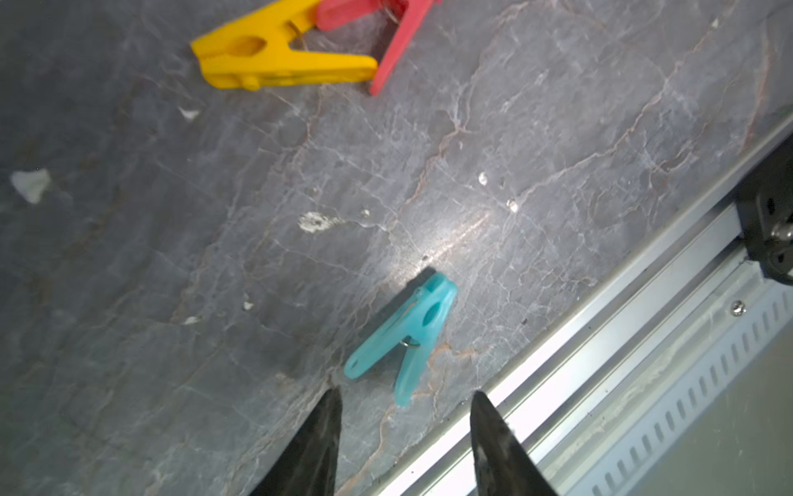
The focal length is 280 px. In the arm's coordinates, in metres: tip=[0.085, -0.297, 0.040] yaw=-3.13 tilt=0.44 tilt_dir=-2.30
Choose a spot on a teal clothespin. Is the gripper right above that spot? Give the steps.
Teal clothespin: at (402, 338)
Spot straight below the gripper: (382, 355)
Gap right in the image ≈ 0.006 m
Gap up in the image ≈ 0.012 m
Image right, in the arm's axes = (cos(yaw), sin(yaw)) = (cos(-3.13), sin(-3.13)) = (-1.000, -0.012)
Image up, in the arm's axes = (-sin(yaw), cos(yaw)) = (0.012, -1.000)
Move = gap right * image right + gap up * image up = 0.006 * (-1.000, -0.012) + 0.012 * (0.012, -1.000) = (-0.006, -0.012) m
New position = tip + move = (0.085, -0.297) + (-0.006, -0.012) = (0.079, -0.309) m
Length of the move = sqrt((-0.006)^2 + (-0.012)^2) = 0.013 m
Lined up (within 0.02 m)? 0.013 < 0.02, so yes
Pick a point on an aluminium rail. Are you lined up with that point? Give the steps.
Aluminium rail: at (601, 343)
Spot straight below the gripper: (382, 355)
Gap right in the image ≈ 0.127 m
Gap up in the image ≈ -0.011 m, ignoring height (the point only appears above the landing spot because of the viewpoint)
Image right, in the arm's axes = (cos(yaw), sin(yaw)) = (cos(-3.13), sin(-3.13)) = (-1.000, -0.012)
Image up, in the arm's axes = (-sin(yaw), cos(yaw)) = (0.012, -1.000)
Move = gap right * image right + gap up * image up = 0.127 * (-1.000, -0.012) + (-0.011) * (0.012, -1.000) = (-0.127, 0.009) m
New position = tip + move = (0.085, -0.297) + (-0.127, 0.009) = (-0.042, -0.288) m
Length of the move = sqrt((-0.127)^2 + 0.009^2) = 0.127 m
Lined up (within 0.02 m)? 0.127 >= 0.02, so no
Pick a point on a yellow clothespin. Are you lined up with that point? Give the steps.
Yellow clothespin: at (274, 56)
Spot straight below the gripper: (382, 355)
Gap right in the image ≈ -0.035 m
Gap up in the image ≈ 0.105 m
Image right, in the arm's axes = (cos(yaw), sin(yaw)) = (cos(-3.13), sin(-3.13)) = (-1.000, -0.012)
Image up, in the arm's axes = (-sin(yaw), cos(yaw)) = (0.012, -1.000)
Move = gap right * image right + gap up * image up = -0.035 * (-1.000, -0.012) + 0.105 * (0.012, -1.000) = (0.036, -0.105) m
New position = tip + move = (0.085, -0.297) + (0.036, -0.105) = (0.121, -0.402) m
Length of the move = sqrt(0.036^2 + (-0.105)^2) = 0.111 m
Lined up (within 0.02 m)? 0.111 >= 0.02, so no
